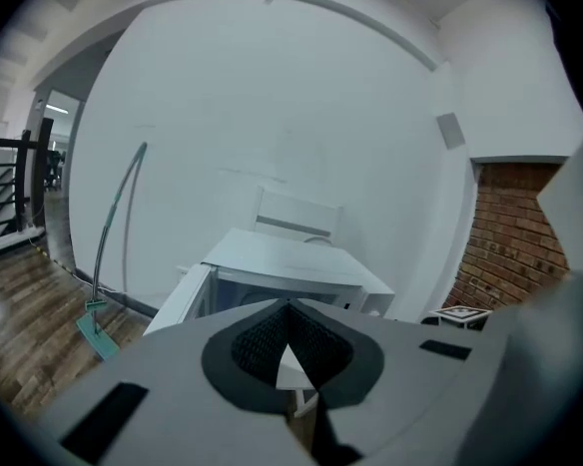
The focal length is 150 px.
Query: The spot at pixel (335, 253) is how far from the camera?
Result: approximately 51.7 cm
Query: Out of the microwave at pixel (285, 261) and the spot at pixel (276, 191), which one is the farther away?
Result: the spot at pixel (276, 191)
Query: Estimate how far from the lens the spot at pixel (196, 194) is.
Result: approximately 53.1 cm
